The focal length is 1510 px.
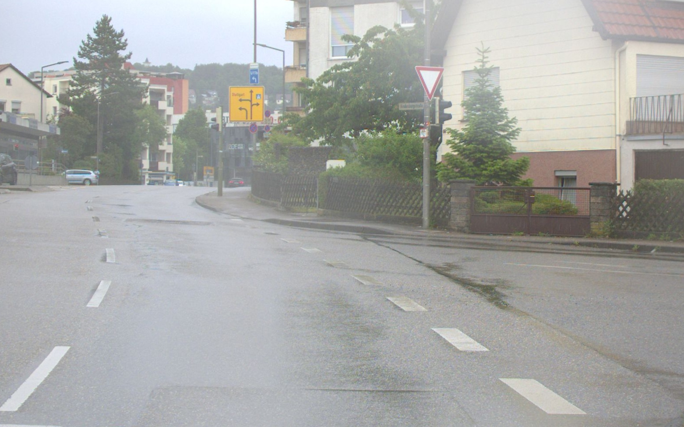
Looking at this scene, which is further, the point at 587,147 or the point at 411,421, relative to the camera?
the point at 587,147

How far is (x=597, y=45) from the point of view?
114 ft

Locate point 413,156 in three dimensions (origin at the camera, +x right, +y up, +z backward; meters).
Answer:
(1.77, 1.40, -37.60)

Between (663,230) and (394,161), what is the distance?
9.23 m

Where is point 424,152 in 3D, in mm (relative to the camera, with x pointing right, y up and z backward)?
(2062, 1516, -37687)

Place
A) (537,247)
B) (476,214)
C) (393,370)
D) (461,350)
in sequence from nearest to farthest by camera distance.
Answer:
(393,370)
(461,350)
(537,247)
(476,214)

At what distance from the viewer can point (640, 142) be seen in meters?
33.7

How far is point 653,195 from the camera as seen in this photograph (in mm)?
29760

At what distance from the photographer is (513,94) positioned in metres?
33.5

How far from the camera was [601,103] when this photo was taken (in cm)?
3465

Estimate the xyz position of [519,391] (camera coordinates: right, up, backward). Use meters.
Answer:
(1.21, -1.20, -10.31)

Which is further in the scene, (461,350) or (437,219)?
(437,219)

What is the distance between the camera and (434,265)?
21762 mm

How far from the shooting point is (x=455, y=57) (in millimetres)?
40231

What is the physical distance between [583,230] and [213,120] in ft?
114

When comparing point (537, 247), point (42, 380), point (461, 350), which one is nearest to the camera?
point (42, 380)

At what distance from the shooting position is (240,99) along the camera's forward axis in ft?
208

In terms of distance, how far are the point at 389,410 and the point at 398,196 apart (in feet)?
82.7

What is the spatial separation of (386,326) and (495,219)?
18.2m

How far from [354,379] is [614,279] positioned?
917 cm

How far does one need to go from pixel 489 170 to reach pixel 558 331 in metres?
19.6

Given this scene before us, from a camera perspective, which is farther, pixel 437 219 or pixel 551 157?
pixel 551 157

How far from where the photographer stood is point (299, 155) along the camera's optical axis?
55358 millimetres
